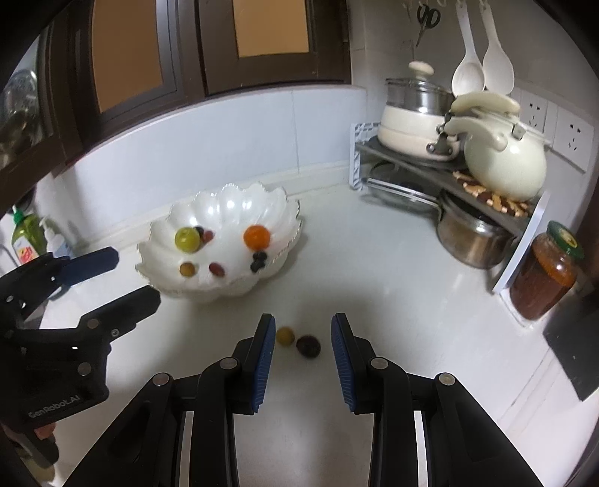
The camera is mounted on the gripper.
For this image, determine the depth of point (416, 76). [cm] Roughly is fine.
29
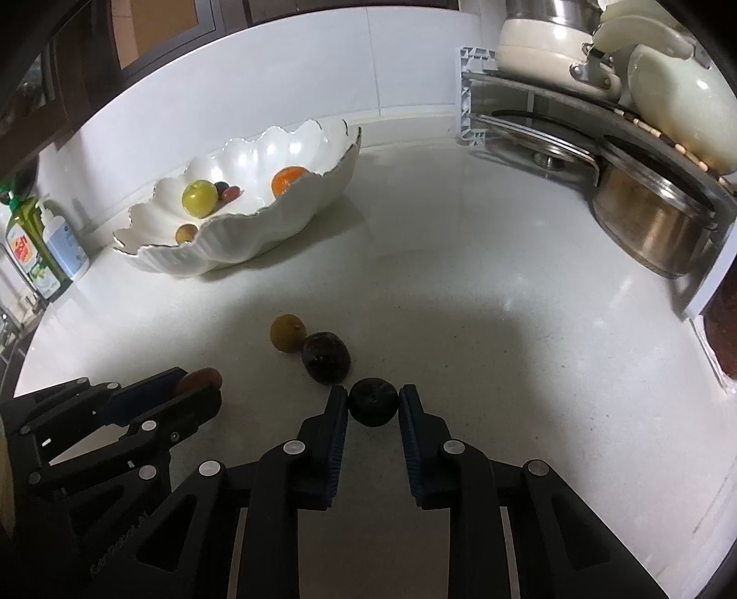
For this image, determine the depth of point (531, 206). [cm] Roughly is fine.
25
